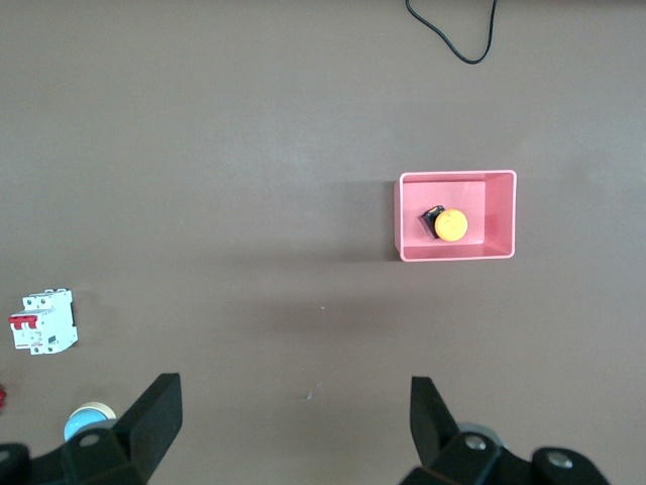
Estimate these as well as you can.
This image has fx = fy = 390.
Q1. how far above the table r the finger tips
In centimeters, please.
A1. 38.5 centimetres

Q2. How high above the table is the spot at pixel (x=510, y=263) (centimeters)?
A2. 0.0 centimetres

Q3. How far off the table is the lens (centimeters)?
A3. 54.2 centimetres

